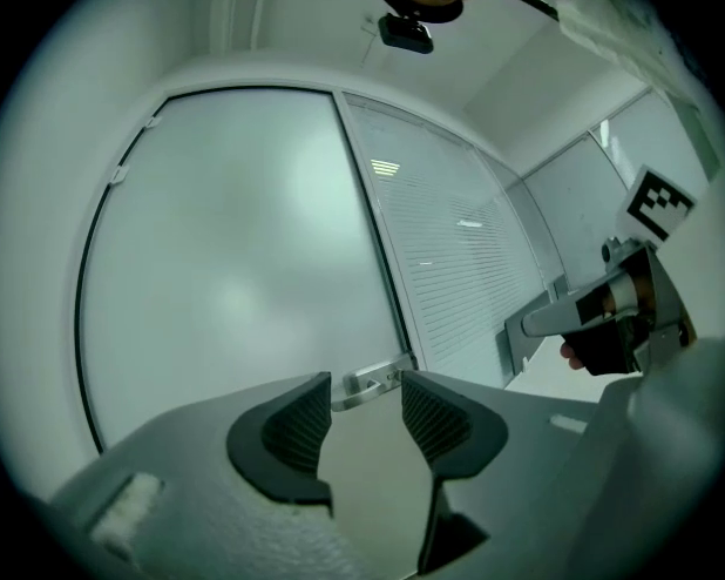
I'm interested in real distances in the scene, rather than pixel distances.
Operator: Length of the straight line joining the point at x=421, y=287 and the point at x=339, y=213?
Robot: About 0.315 meters
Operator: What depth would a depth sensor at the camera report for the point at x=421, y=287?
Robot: About 0.501 meters
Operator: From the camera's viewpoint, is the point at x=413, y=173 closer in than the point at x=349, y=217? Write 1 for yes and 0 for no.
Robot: 0
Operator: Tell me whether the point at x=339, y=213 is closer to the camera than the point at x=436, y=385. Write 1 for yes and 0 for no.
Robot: 0
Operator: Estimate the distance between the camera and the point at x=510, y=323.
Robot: About 0.568 meters
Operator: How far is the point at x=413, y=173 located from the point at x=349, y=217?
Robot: About 0.420 meters
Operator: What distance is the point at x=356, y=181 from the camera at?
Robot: About 0.518 meters
